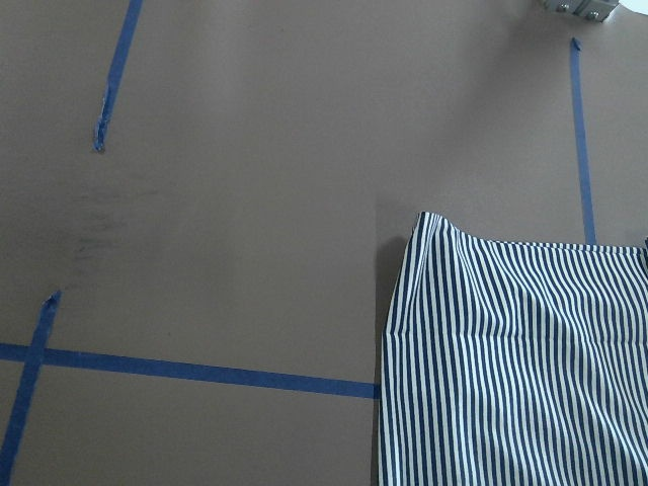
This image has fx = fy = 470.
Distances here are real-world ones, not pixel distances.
Straight-line distance, point column 125, row 150 to point column 66, row 232: seven centimetres.
The camera sees point column 263, row 242 at a depth of thirty-four centimetres.
The camera sees point column 330, row 166 at a depth of thirty-seven centimetres.
The camera is separated from point column 66, row 232 by thirty-two centimetres.
The camera's distance to point column 125, row 150 comes out to thirty-five centimetres.
In camera coordinates, point column 199, row 301 has a depth of thirty-two centimetres.
In this image, the depth of point column 312, row 428 is roughly thirty-one centimetres.
